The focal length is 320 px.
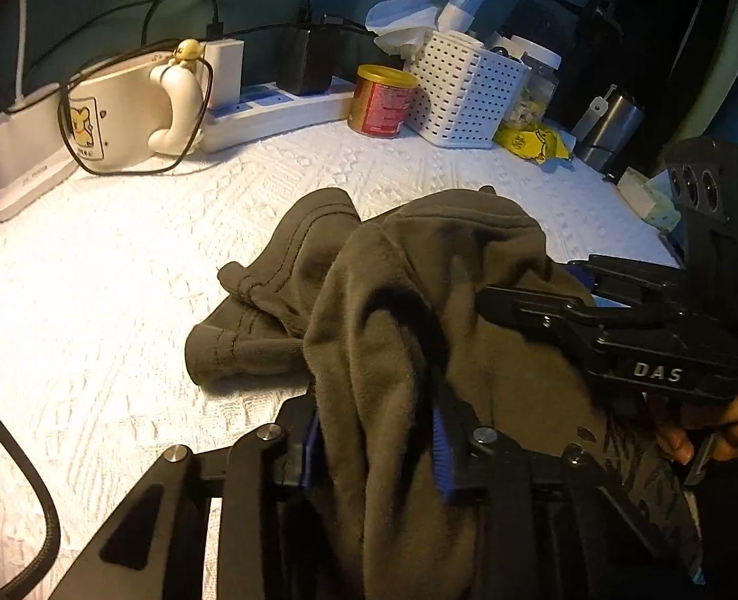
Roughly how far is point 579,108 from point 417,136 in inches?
14.59

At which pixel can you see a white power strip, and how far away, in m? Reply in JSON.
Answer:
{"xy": [274, 113], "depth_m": 0.216}

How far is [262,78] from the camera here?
0.775 ft

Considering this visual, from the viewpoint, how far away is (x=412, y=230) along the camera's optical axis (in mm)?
143

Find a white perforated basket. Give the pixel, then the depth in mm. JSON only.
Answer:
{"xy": [463, 92], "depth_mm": 234}

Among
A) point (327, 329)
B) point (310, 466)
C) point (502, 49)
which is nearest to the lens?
point (310, 466)

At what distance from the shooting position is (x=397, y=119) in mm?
256

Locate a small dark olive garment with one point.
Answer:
[423, 283]

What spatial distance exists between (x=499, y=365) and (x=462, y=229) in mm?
67

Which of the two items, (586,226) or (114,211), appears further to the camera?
(586,226)

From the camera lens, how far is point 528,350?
130 millimetres

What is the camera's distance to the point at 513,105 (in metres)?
0.272

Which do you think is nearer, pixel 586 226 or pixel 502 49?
pixel 502 49

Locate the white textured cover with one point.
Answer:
(99, 289)

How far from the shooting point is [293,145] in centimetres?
22.8

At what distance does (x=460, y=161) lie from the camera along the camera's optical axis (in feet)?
0.905

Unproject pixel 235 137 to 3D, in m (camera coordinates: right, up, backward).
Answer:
(-0.104, 0.125, -0.205)

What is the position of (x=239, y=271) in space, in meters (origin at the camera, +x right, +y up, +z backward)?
(-0.059, 0.013, -0.134)

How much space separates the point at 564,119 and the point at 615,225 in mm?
286

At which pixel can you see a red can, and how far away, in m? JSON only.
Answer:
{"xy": [382, 104], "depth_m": 0.239}

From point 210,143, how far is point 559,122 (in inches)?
22.77

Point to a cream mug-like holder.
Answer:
[109, 113]

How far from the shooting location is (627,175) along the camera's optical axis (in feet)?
1.193
